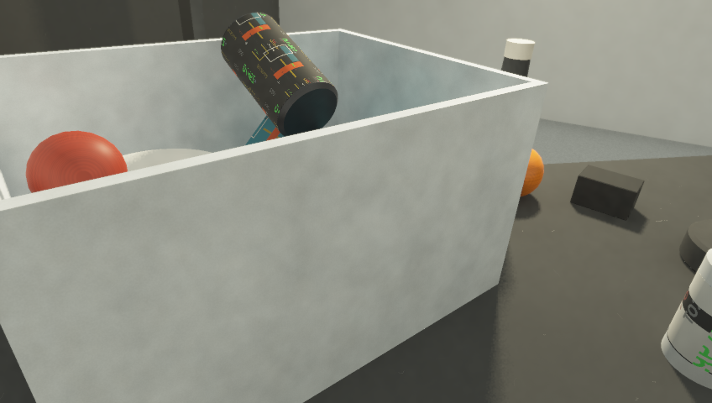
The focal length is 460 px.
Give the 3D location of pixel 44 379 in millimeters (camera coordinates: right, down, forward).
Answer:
(-148, 84, 217)

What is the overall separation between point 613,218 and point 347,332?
465mm

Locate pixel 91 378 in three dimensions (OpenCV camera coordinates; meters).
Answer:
(-0.135, 0.090, 0.232)

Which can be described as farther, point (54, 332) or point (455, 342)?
point (455, 342)

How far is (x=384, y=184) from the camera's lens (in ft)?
1.02

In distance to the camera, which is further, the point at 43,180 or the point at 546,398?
the point at 546,398

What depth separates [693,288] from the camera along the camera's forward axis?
0.39 m

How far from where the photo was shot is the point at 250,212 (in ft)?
0.83

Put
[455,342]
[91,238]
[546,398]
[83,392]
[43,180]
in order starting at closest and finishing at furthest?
[91,238] → [83,392] → [43,180] → [546,398] → [455,342]

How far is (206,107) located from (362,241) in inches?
11.45

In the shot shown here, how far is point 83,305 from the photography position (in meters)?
0.21

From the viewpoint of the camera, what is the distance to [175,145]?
510 mm

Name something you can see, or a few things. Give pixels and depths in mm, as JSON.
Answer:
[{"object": "block", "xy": [606, 191], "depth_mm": 633}, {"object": "can", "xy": [278, 75], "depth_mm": 407}]

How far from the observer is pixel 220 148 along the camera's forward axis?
0.55 metres

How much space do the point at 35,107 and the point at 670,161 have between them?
3.122ft

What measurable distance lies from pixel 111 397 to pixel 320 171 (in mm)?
167

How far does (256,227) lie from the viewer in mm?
258

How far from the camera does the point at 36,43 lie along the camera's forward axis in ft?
7.73
